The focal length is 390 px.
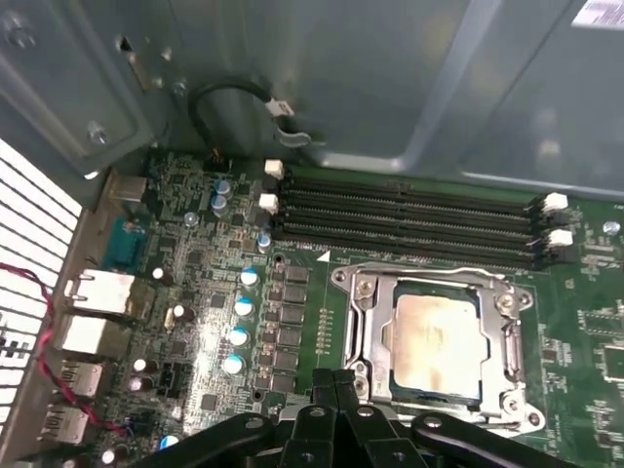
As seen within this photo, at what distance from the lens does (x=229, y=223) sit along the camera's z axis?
20.6 centimetres

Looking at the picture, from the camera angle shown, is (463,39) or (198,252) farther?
(198,252)

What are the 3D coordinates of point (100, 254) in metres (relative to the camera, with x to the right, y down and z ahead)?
(-0.098, 0.008, 0.181)

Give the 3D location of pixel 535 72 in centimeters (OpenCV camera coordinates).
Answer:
(8.5, -6.3, 14.4)

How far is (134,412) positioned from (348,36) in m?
0.181

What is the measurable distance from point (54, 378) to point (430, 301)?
15.7cm

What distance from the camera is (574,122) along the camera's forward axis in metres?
0.166

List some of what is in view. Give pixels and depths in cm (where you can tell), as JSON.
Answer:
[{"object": "cpu cover", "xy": [512, 344], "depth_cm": 18.1}, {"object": "thin silvery lever wire", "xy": [429, 271]}, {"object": "green motherboard", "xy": [194, 323], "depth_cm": 18.7}]

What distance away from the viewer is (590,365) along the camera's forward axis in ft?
0.605

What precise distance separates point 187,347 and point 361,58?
0.148 m

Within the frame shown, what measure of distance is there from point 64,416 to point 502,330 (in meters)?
0.196

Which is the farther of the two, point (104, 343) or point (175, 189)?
point (175, 189)

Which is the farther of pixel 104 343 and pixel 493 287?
pixel 493 287

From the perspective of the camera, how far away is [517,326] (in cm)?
18.4

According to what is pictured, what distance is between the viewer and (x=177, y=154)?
22.0 cm

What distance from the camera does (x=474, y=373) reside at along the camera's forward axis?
0.570ft

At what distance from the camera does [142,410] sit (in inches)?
6.74

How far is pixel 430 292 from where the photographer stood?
0.190 meters
